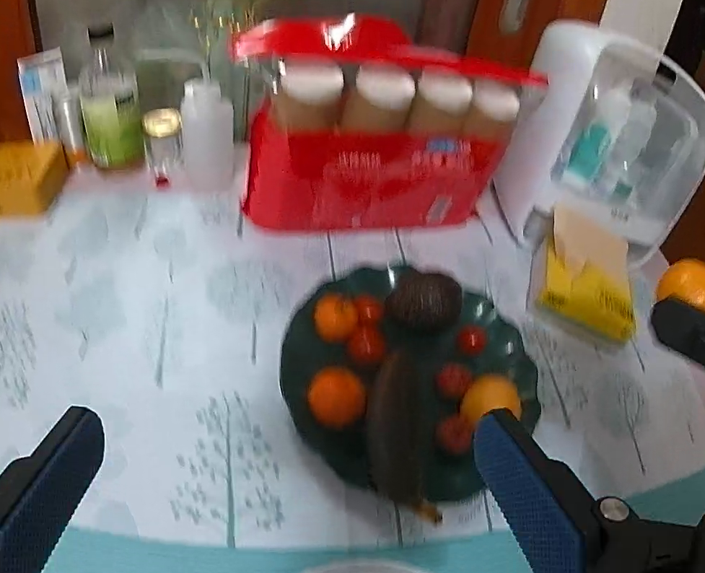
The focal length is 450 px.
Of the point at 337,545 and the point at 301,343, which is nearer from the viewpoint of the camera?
the point at 337,545

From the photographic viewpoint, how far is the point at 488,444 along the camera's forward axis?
110 mm

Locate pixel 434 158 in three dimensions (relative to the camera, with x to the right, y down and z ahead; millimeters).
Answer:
(85, -129, 434)

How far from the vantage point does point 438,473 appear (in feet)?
1.087

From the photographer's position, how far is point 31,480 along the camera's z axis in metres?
0.066

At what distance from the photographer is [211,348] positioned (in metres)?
0.375

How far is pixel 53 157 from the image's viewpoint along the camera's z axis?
43.8 centimetres

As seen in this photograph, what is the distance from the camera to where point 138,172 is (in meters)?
0.511

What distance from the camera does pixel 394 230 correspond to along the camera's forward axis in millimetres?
524

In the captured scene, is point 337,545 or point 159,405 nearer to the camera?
point 337,545

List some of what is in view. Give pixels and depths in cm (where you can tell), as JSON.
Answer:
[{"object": "dark green plate", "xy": [507, 332], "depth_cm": 42.6}, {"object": "yellow packet", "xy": [587, 289], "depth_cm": 44.4}, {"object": "dark browned banana", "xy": [395, 433], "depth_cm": 31.0}, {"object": "white clear-lidded case", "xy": [619, 144]}, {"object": "dark avocado", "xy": [424, 301], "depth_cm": 39.6}]

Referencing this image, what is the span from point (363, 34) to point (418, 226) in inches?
9.44

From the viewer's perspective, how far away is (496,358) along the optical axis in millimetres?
416

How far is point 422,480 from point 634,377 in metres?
0.331

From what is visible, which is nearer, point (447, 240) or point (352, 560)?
point (352, 560)

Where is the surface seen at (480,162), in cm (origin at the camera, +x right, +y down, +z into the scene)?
(14.1, -13.2, 45.4)

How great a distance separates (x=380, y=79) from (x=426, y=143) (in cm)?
8.0

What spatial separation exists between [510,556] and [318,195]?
38.1cm
